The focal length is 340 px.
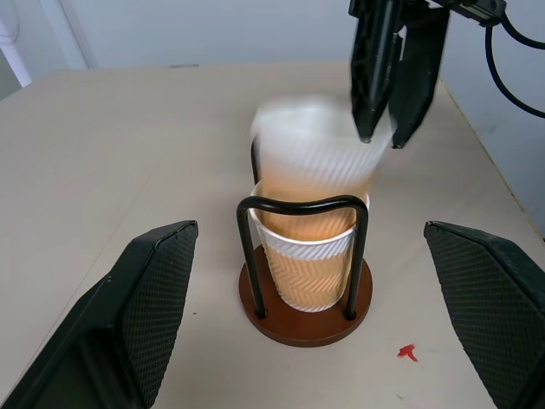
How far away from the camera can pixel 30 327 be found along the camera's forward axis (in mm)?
258

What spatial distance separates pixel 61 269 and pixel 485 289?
0.33 meters

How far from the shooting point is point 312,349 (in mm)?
230

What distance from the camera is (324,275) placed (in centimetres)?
20.3

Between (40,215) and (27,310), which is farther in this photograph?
(40,215)

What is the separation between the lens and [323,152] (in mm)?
165

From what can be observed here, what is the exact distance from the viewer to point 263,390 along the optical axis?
0.21 meters

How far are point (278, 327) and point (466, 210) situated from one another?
21.6cm

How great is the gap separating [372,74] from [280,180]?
6.9cm

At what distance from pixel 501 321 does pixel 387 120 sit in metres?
0.12

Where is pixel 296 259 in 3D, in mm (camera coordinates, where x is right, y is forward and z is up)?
(14, 193, -31)

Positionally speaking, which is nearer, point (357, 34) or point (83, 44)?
point (357, 34)

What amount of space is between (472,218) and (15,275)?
1.364ft

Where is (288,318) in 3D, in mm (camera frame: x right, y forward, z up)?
(11, 239, -80)

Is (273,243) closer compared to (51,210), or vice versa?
(273,243)

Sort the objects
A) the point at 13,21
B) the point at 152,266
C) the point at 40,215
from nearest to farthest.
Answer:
the point at 152,266 → the point at 40,215 → the point at 13,21

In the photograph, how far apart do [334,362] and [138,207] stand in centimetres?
24.7

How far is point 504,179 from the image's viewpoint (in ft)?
1.16

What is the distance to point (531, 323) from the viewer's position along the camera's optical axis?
61mm

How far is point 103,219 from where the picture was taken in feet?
1.14

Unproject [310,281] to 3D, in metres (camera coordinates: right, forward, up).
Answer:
(0.023, 0.206, -0.046)

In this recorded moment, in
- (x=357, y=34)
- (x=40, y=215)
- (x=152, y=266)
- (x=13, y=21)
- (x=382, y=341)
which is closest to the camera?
(x=152, y=266)

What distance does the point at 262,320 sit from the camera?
0.24 metres
